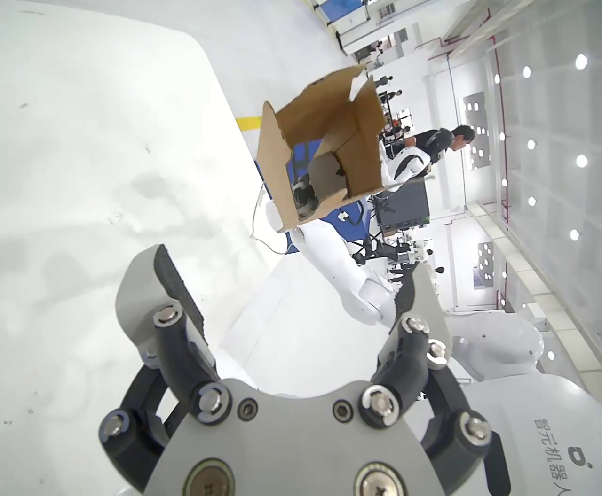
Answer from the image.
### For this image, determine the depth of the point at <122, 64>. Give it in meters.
0.34

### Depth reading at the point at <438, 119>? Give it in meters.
5.98

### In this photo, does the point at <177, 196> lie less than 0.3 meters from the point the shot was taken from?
No.

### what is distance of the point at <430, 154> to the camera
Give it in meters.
2.12

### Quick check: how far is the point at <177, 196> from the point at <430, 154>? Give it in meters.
2.46

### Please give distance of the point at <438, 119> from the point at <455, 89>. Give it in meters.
0.81

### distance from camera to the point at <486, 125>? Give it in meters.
5.64

